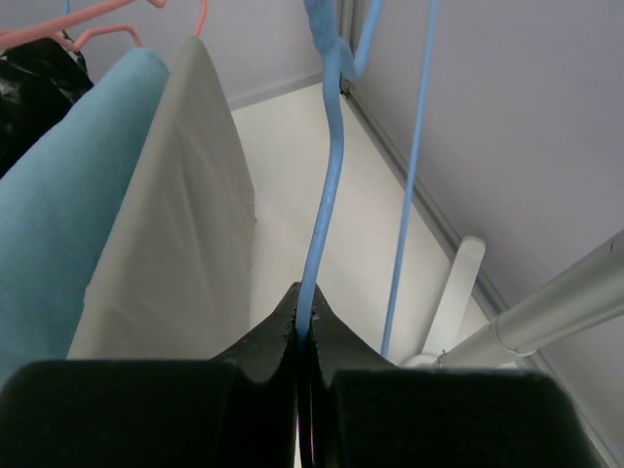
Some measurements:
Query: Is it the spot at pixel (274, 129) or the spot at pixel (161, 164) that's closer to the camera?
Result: spot at pixel (161, 164)
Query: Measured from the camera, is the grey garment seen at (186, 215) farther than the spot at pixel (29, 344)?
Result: yes
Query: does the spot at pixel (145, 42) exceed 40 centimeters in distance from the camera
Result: yes
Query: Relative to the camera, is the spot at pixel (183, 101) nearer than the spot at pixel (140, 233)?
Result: no
